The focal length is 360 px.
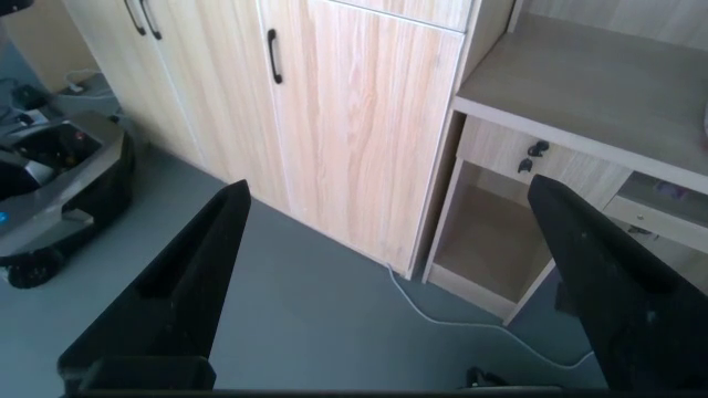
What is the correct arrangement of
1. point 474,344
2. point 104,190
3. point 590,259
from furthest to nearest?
point 104,190, point 474,344, point 590,259

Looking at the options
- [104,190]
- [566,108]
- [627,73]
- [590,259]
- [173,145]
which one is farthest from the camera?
[173,145]

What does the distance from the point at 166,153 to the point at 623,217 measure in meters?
1.439

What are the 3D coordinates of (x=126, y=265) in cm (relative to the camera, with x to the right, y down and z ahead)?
(-68.7, 17.8, 111.0)

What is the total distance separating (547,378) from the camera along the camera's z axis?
908mm

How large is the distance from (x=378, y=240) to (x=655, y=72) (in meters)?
0.691

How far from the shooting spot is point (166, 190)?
1.288 metres

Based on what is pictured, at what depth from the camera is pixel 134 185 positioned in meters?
1.306

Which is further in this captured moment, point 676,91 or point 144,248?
point 144,248

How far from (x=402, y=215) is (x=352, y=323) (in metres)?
0.347

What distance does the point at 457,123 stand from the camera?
0.696 metres

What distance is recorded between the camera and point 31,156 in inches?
43.50

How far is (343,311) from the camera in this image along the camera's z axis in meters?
1.031

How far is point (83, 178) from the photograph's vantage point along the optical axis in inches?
42.22

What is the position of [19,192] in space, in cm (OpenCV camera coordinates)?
(-99.0, -4.5, 108.2)

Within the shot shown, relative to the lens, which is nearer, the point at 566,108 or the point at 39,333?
the point at 566,108

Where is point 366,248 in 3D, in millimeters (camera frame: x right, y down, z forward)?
(45, 118, 1053)

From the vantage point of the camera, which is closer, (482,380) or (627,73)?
(627,73)

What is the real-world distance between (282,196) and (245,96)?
324mm

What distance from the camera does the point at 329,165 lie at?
90.7 cm

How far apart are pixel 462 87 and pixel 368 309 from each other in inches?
25.70

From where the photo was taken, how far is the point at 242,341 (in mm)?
977

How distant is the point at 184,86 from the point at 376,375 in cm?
94.1
